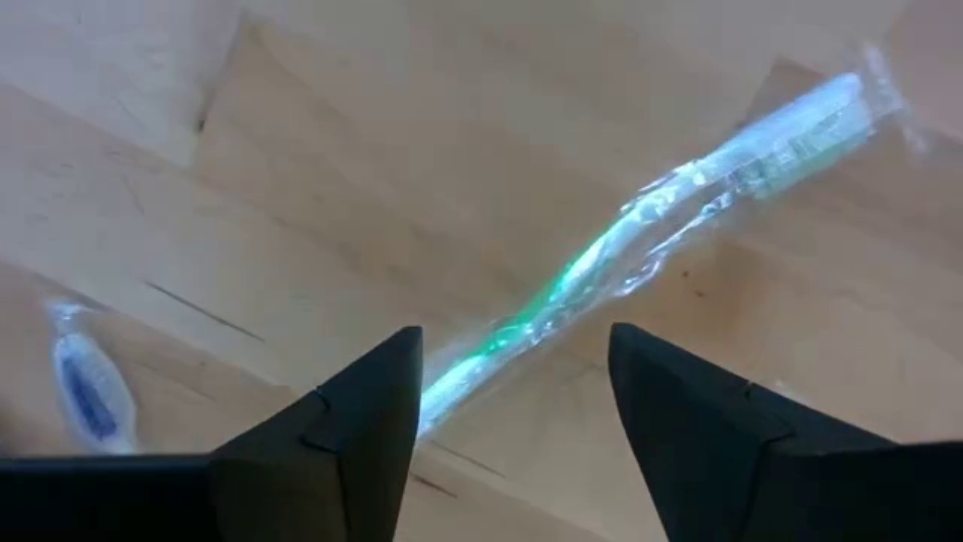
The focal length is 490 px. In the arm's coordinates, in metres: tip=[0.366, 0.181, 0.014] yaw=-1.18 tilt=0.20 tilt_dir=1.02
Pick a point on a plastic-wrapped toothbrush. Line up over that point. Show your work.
Plastic-wrapped toothbrush: at (810, 133)
Going straight down, the gripper lands at: (528, 318)
Gap right in the image ≈ 0.066 m
Gap up in the image ≈ 0.047 m
Image right, in the arm's axes = (cos(yaw), sin(yaw)) = (cos(-1.18), sin(-1.18)) = (0.381, -0.925)
Image up, in the arm's axes = (-sin(yaw), cos(yaw)) = (0.925, 0.381)
Move = gap right × image right + gap up × image up = 0.066 × (0.381, -0.925) + 0.047 × (0.925, 0.381) = (0.069, -0.043) m
New position = tip + move = (0.366, 0.181) + (0.069, -0.043) = (0.435, 0.138) m
Distance to move = √(0.069² + (-0.043)²) = 0.081 m
Already lined up (within 0.02 m)? 0.081 ≥ 0.02, so no
